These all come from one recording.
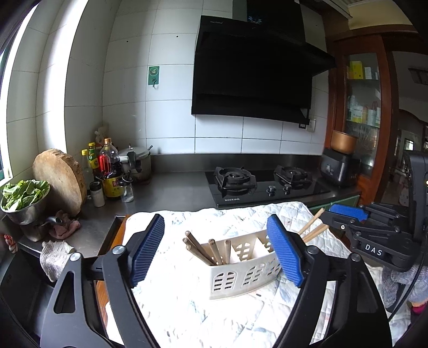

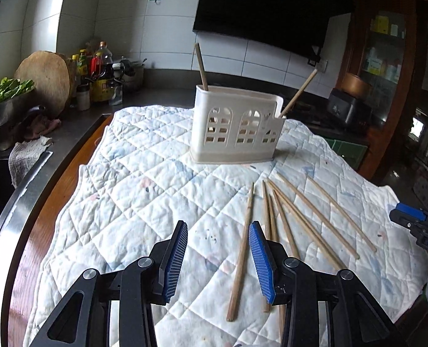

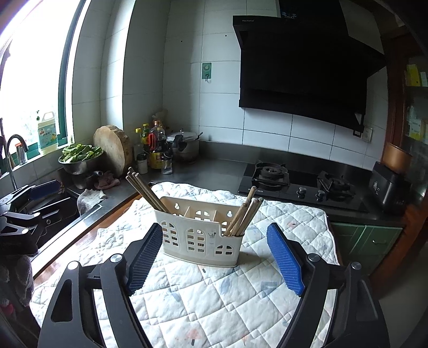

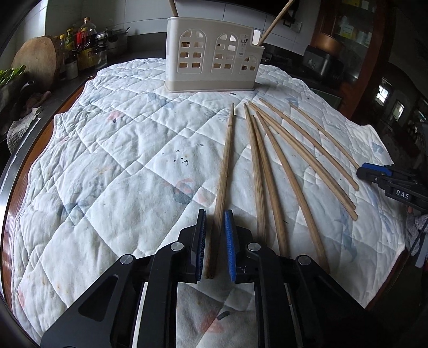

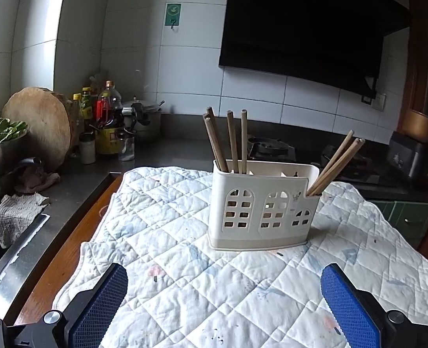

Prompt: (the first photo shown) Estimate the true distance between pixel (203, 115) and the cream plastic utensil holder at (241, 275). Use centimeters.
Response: Just about 94.8 cm.

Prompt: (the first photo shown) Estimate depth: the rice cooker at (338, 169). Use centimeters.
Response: Close to 89.4 cm.

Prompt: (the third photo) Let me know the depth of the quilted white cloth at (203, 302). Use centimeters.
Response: 26.4 cm.

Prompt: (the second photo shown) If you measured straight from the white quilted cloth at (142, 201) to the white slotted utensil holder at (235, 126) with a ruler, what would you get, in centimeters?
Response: I get 20.5 cm.

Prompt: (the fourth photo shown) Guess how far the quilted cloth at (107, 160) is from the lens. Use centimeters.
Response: It's 14.9 cm away.

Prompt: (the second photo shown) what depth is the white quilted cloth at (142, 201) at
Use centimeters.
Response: Looks like 26.8 cm.

